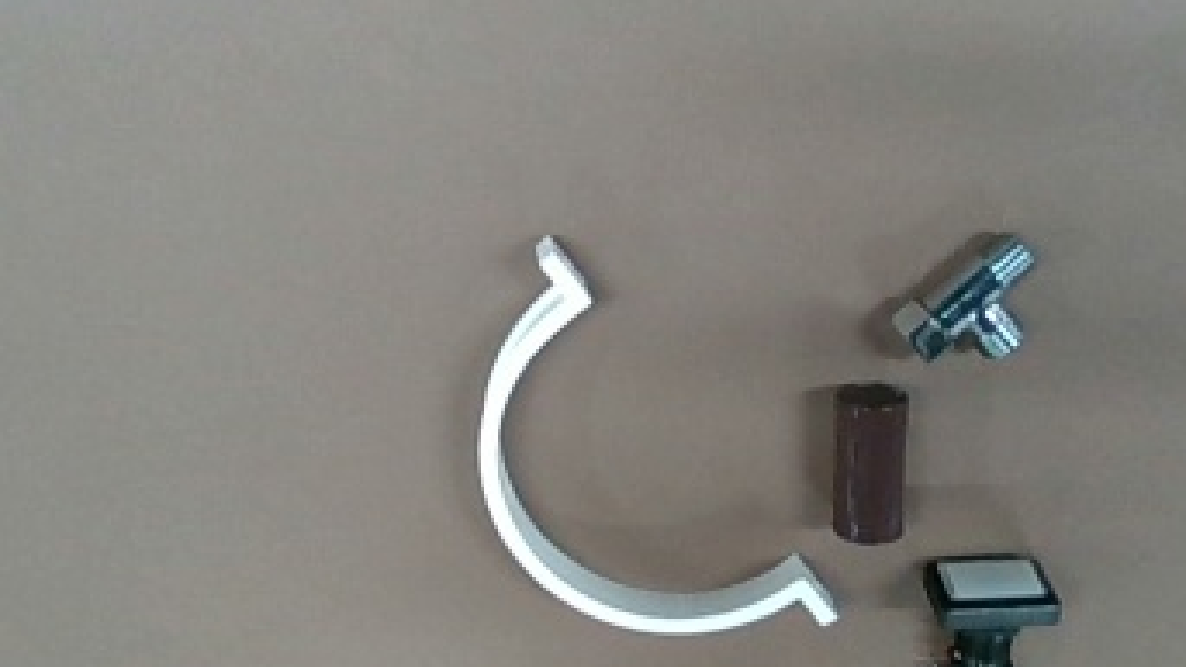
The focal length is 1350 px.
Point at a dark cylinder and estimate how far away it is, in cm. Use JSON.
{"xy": [866, 412], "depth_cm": 53.3}
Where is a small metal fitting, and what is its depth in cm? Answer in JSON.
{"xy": [959, 309], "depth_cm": 52.6}
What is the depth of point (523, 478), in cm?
56.4
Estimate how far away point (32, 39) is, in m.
0.50
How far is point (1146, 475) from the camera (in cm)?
57.2
